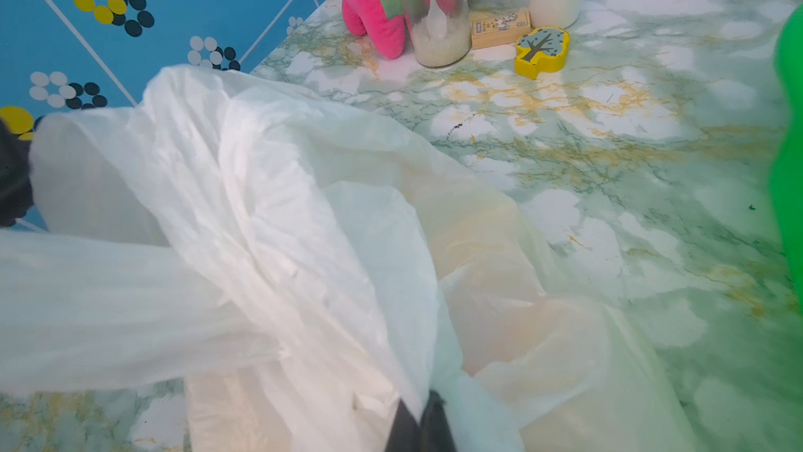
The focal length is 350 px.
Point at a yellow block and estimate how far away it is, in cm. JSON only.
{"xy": [541, 47], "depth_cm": 33.4}
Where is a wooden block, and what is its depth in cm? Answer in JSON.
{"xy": [492, 30], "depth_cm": 36.9}
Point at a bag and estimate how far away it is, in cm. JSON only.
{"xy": [175, 174], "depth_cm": 10.9}
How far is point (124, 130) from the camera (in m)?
0.12
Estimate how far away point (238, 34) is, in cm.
52.5
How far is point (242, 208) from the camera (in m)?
0.10
